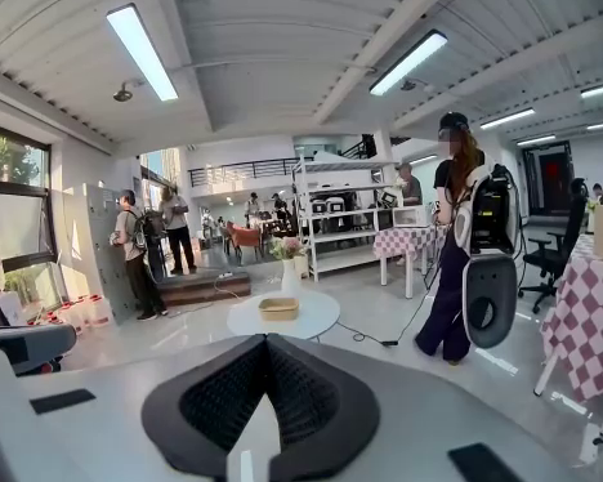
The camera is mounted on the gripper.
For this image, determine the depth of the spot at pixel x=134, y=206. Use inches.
76.2 inches

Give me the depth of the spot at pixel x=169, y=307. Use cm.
229.9 centimeters

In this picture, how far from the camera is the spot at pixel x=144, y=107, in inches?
69.8 inches

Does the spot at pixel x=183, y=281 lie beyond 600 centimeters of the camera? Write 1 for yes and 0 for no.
0

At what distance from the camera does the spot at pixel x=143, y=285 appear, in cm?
190.9 centimeters

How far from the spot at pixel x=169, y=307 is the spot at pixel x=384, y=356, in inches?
106.2 inches

